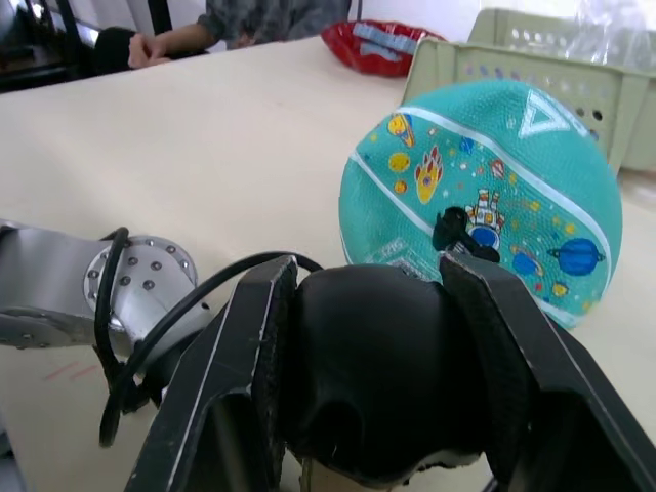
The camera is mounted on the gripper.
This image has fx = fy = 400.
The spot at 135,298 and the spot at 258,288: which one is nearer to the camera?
The spot at 258,288.
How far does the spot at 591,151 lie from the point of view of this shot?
21.4 centimetres.
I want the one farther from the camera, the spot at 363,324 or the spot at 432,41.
The spot at 432,41.
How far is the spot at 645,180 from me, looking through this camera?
44.3 centimetres.
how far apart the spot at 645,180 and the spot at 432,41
29.0 centimetres.
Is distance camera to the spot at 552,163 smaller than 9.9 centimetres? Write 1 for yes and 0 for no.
0
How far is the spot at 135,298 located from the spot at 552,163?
23.5 centimetres.
